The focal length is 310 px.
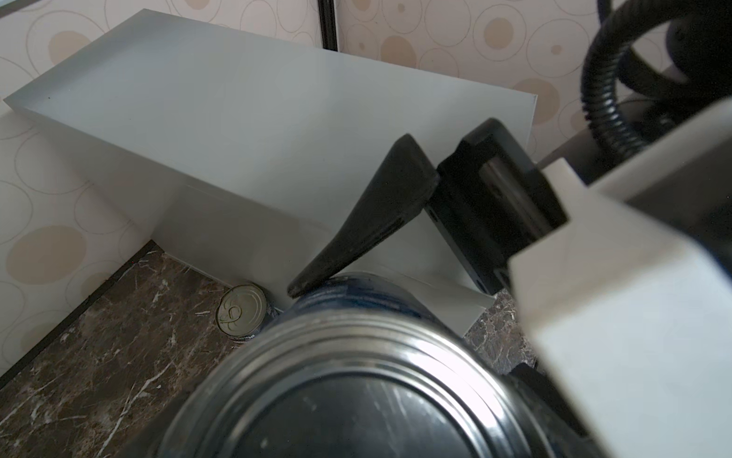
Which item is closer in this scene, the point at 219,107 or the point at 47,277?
the point at 219,107

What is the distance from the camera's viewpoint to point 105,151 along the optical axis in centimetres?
30.8

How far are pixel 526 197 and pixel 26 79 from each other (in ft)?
2.037

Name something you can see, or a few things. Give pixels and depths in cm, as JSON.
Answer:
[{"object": "grey counter", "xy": [250, 118], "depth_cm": 30.0}]

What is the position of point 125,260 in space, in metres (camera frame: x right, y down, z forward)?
(-0.503, 0.060, 0.642)

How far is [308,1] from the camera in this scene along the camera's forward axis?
0.754m

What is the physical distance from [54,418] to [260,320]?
0.369 m

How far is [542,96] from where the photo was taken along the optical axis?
0.674 metres

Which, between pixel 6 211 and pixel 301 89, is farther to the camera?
pixel 6 211

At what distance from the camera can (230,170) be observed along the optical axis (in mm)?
265

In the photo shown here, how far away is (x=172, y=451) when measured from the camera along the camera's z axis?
7.1cm

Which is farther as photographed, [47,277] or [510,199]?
[47,277]

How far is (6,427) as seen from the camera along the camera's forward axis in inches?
18.89

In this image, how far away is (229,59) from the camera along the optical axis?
354 millimetres

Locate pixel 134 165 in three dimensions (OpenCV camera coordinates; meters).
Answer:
(-0.231, -0.060, 0.303)

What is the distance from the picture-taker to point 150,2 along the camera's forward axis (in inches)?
18.91

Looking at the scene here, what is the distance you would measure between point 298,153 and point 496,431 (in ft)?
0.802

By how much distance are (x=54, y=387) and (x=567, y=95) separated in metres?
1.054
